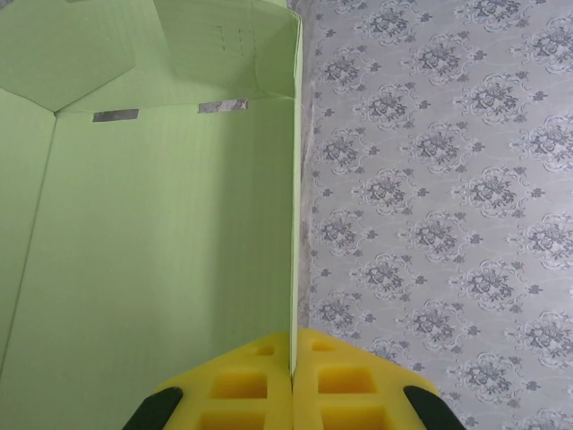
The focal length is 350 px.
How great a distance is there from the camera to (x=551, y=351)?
1.360ft

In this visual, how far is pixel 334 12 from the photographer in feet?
1.652

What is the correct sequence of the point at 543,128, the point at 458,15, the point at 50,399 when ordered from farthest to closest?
the point at 458,15 → the point at 543,128 → the point at 50,399

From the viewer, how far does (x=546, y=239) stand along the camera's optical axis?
1.366 ft

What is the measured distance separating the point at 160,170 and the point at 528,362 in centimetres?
48.3

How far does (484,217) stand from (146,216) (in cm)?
42.3

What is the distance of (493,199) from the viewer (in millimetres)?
435

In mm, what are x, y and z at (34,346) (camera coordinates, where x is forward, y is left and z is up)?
(137, 101, -52)

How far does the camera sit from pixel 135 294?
0.471ft

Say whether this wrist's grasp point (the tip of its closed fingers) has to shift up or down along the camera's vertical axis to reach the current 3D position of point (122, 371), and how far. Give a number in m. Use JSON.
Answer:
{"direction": "down", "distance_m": 0.026}

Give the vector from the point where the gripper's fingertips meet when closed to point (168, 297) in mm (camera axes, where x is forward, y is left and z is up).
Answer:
(49, 50, 2)

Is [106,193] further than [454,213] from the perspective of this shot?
No

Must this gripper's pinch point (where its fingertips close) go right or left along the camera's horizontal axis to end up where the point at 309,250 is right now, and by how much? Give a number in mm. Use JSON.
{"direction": "right", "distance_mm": 29}

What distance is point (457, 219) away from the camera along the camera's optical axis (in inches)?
17.68

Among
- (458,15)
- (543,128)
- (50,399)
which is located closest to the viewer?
(50,399)

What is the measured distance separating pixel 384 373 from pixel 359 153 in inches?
17.60

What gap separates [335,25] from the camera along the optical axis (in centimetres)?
50.3

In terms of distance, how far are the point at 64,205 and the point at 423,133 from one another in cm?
43.2

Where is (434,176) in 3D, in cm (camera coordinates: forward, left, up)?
(45.8, -19.3, 5.1)

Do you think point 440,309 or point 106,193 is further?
point 440,309

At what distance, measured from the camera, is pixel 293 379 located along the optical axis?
0.067 m

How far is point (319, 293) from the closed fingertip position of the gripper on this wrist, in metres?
0.426

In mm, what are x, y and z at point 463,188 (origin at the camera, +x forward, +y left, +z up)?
(447, -226, 34)

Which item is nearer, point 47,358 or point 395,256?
point 47,358

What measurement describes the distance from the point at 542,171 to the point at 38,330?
0.504 meters

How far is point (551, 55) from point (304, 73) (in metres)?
0.298

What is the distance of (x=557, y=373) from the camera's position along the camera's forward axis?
41.2 centimetres
